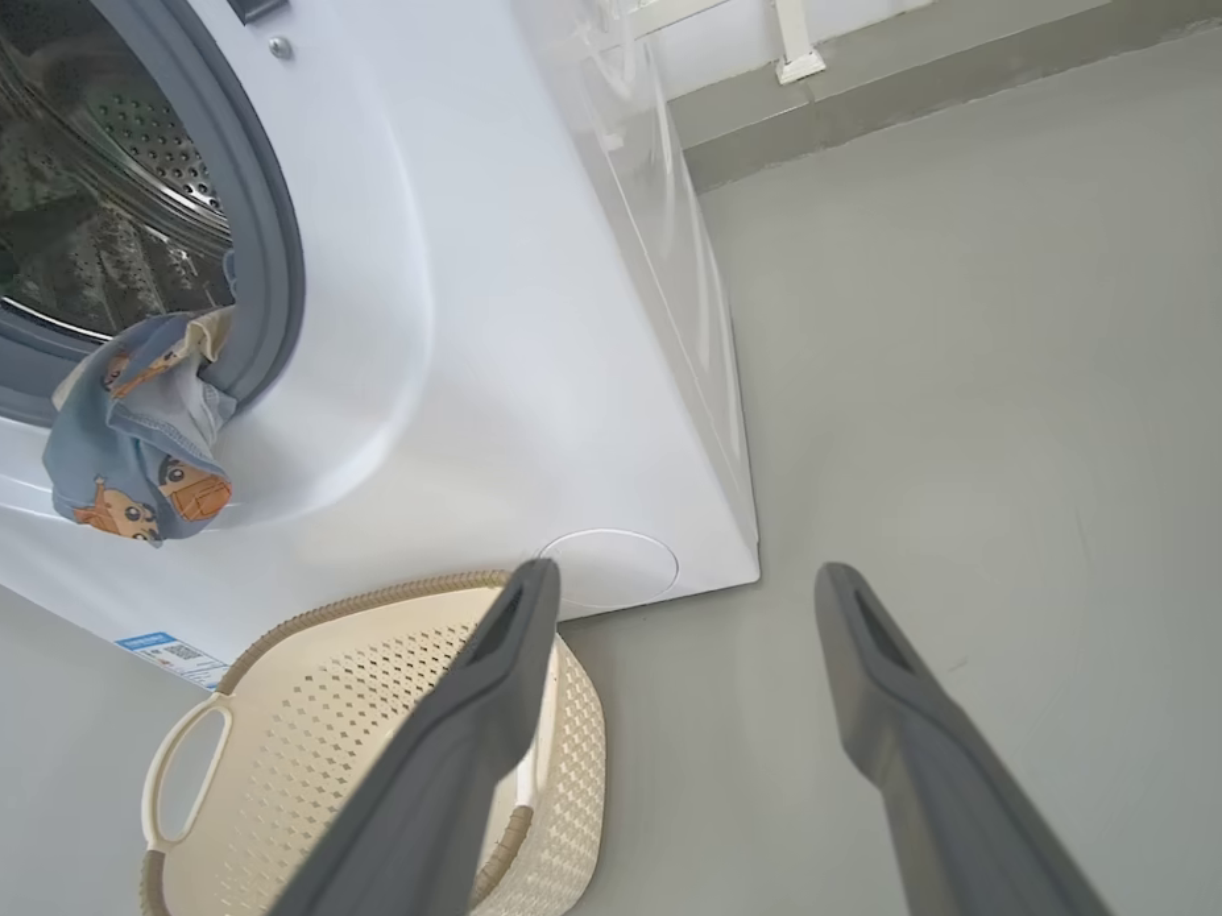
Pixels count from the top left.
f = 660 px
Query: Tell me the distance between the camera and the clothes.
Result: Approx. 0.353 meters
